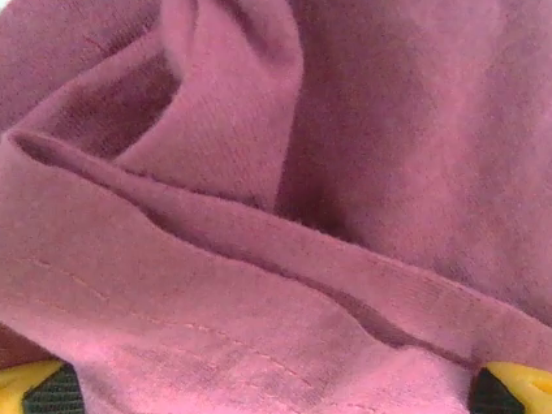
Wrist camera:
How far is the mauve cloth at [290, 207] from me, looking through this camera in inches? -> roughly 4 inches
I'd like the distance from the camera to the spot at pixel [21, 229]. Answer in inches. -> roughly 3 inches
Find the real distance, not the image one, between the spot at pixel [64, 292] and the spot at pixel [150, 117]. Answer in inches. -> roughly 1 inch
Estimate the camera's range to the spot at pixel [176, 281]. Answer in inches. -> roughly 3 inches
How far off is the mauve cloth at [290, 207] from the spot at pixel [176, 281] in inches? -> roughly 1 inch
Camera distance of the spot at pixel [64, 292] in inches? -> roughly 3 inches
